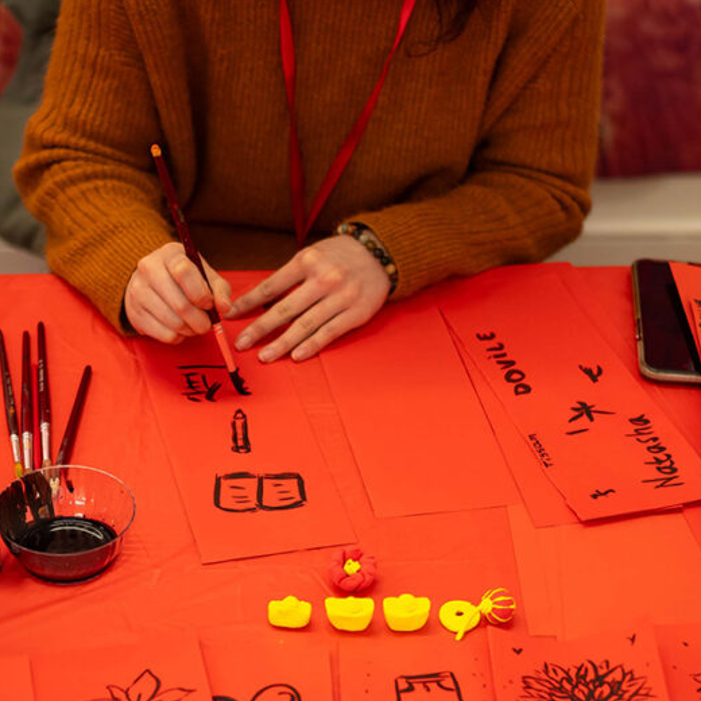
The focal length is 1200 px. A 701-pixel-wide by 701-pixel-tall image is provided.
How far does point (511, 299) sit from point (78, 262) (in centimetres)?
45

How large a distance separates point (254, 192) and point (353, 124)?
15cm

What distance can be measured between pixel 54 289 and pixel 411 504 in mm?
467

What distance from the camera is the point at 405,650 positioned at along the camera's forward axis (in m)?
0.86

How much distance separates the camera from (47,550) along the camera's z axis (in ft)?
3.00

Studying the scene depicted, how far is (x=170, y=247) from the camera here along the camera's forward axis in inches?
46.3

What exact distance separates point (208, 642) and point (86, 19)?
73cm

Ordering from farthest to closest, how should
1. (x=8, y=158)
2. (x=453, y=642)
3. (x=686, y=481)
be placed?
(x=8, y=158)
(x=686, y=481)
(x=453, y=642)

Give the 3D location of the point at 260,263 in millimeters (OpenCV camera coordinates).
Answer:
(-113, -108, 1515)

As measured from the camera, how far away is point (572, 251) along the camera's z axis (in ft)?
8.05

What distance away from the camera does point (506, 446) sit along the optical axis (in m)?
1.08

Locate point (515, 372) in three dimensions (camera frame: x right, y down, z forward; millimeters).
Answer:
(160, 23, 1182)

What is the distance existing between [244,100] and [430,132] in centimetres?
22

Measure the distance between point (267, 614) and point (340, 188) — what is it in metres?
0.70

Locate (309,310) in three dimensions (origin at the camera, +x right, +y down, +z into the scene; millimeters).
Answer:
(-41, -38, 1182)

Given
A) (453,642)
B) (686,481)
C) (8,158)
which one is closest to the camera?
(453,642)

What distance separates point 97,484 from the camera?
0.98 meters

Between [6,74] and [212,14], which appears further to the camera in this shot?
[6,74]

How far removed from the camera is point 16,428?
40.5 inches

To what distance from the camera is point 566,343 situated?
1233mm

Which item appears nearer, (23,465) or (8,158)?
(23,465)

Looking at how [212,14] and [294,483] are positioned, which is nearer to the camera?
[294,483]

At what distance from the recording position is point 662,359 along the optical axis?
121cm
